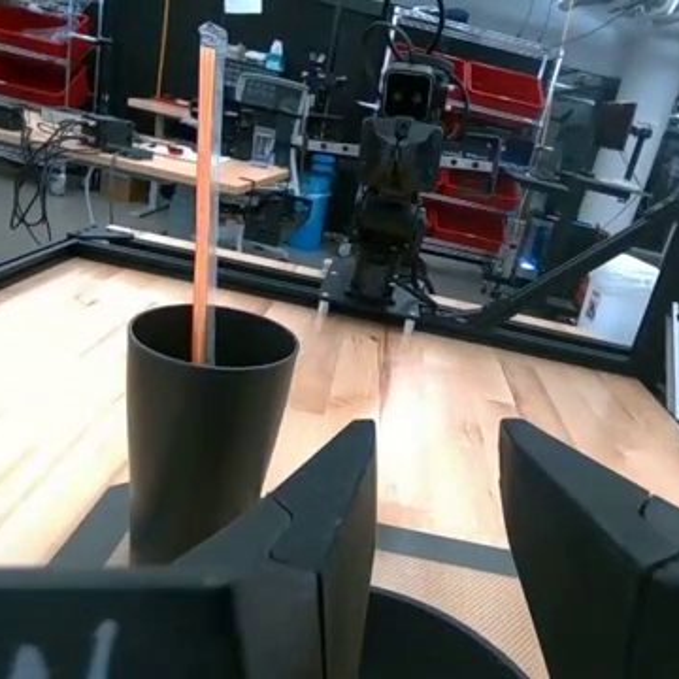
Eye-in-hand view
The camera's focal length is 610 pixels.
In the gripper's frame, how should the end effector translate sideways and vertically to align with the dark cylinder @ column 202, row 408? It's 8.7cm to the left and 5.7cm down in the gripper's frame.
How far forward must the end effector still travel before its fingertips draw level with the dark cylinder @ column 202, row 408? Estimated 13.5cm.
